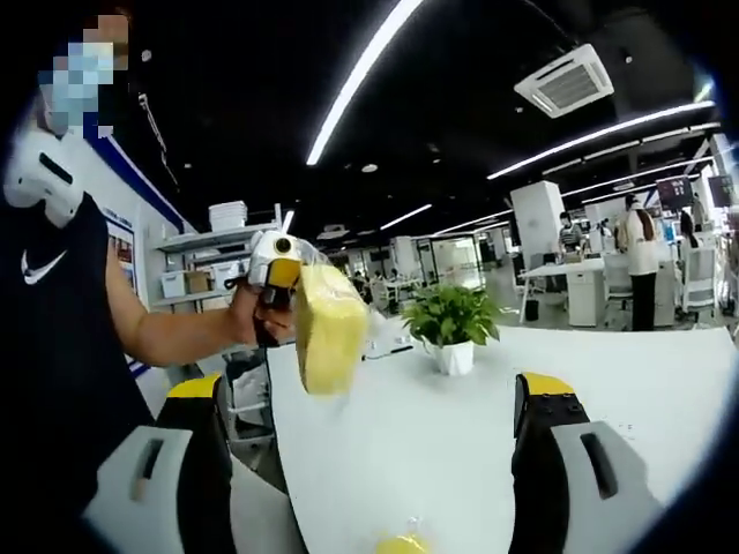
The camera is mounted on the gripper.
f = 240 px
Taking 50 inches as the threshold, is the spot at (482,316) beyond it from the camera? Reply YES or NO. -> NO.
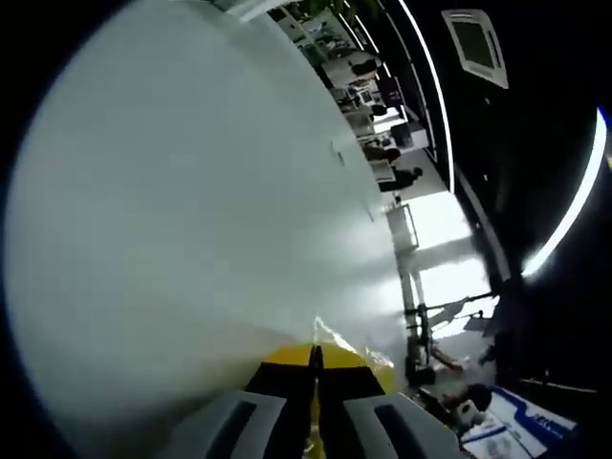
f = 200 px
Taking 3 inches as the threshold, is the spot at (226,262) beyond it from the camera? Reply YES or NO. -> YES.
